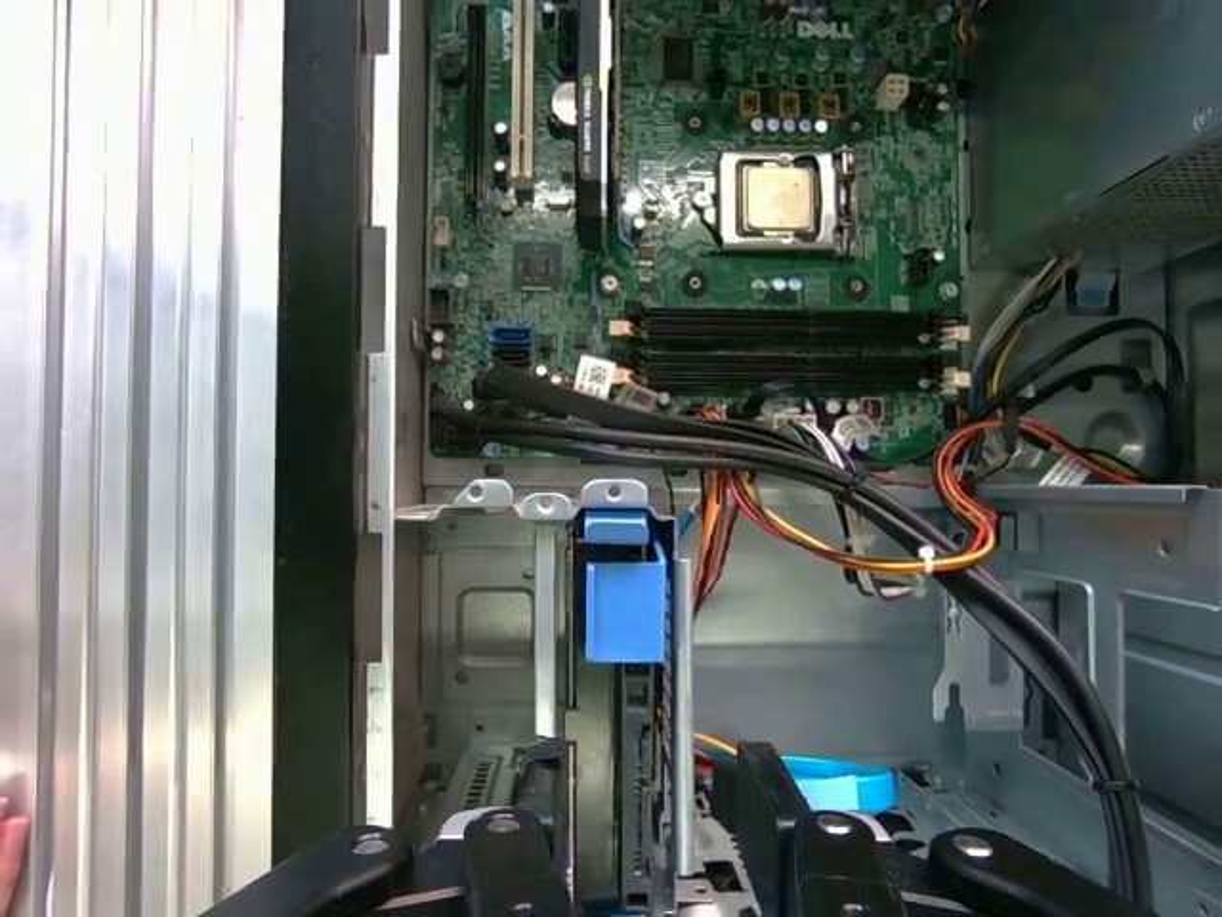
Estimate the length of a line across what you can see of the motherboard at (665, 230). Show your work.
Physical size ≈ 24.6 cm
Endpoints: (430, 230), (961, 230)
Size in the image = 961 - 430 = 531 px
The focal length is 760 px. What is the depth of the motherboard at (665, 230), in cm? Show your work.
Depth = focal length · physical size / size in the image = 760 · 24.6 / 531 = 35.2 cm
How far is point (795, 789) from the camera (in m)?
0.125
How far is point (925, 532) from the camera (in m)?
0.272
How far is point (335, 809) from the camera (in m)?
0.177
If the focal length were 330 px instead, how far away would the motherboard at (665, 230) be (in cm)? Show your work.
Depth = focal length · physical size / size in the image = 330 · 24.6 / 531 = 15.3 cm
